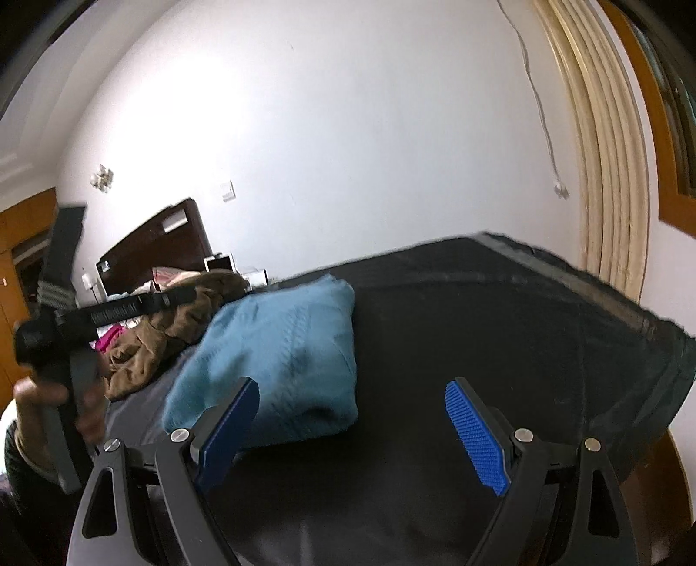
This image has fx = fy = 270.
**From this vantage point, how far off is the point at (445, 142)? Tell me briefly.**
It's 34.8 inches away.

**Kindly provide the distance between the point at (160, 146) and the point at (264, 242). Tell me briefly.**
Roughly 38.7 inches.

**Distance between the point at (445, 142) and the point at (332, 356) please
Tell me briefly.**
Around 40.4 inches, point to point.

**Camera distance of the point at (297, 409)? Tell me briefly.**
Somewhere near 8.1 inches.

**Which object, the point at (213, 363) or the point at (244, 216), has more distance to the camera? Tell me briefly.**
The farther one is the point at (244, 216).

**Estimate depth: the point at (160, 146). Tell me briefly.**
Depth: 43.3 inches.

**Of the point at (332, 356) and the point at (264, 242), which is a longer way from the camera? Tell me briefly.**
The point at (264, 242) is more distant.

